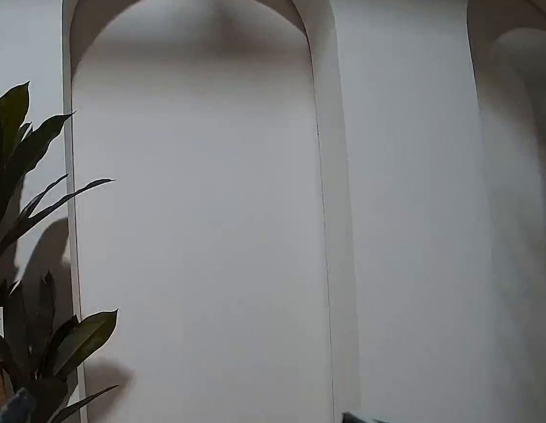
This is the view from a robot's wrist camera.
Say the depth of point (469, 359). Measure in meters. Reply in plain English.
The camera sees point (469, 359) at a depth of 1.469 meters.
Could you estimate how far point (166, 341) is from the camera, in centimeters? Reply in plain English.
The distance between the lens and point (166, 341) is 136.8 centimeters.
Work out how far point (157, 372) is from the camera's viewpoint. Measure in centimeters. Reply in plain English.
Point (157, 372) lies at roughly 134.5 centimeters from the camera.
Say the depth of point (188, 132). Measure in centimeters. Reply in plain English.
The range from the camera to point (188, 132) is 148.6 centimeters.
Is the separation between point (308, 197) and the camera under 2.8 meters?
yes
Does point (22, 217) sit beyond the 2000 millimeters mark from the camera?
no
